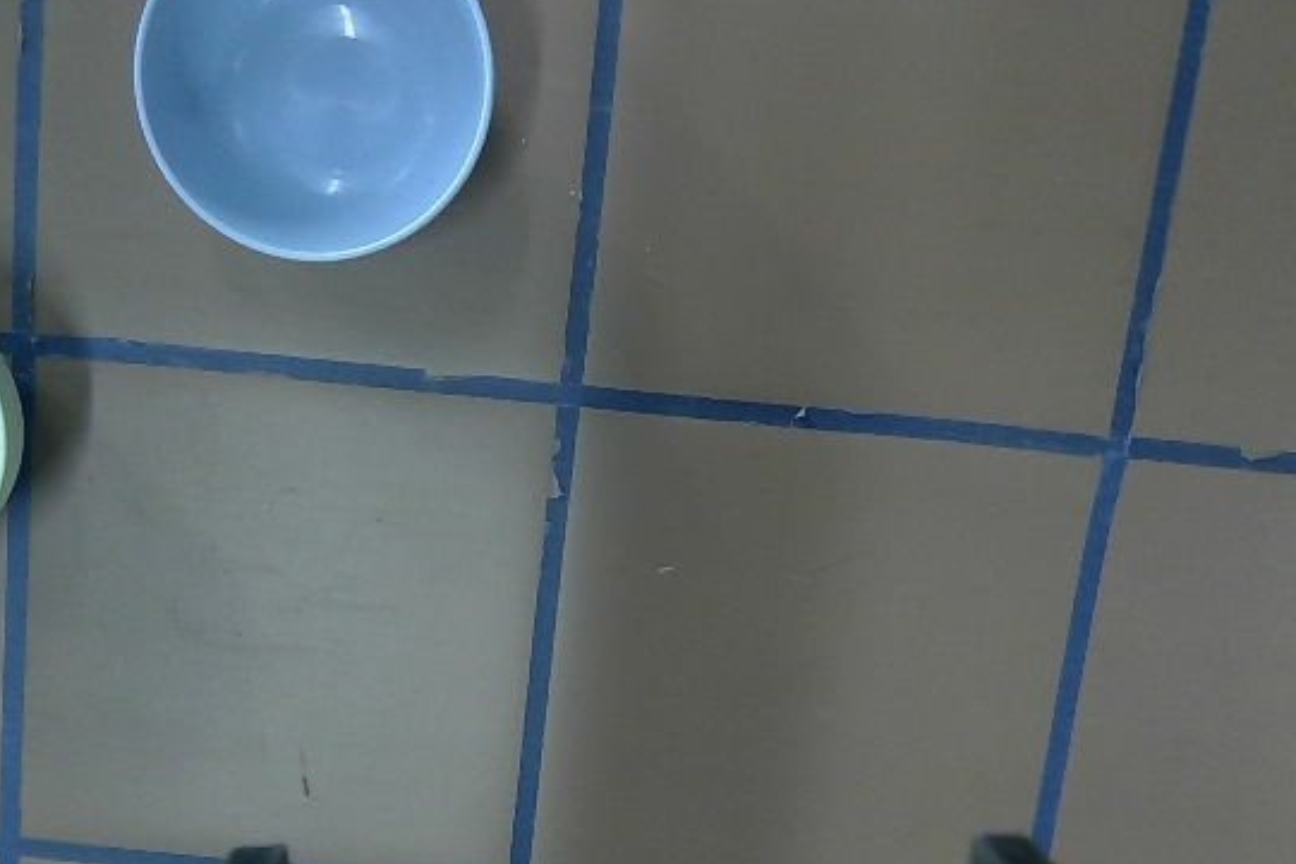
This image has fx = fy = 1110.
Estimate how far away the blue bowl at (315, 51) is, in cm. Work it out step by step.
Real size ≈ 13.4 cm
Opposite edges: (135, 75), (492, 75)
Apparent size = 492 - 135 = 357 px
Depth = focal length * real size / apparent size = 1110 * 13.4 / 357 = 41.7 cm
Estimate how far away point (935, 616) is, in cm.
50.0
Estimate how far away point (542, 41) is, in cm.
46.5
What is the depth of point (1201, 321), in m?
0.479
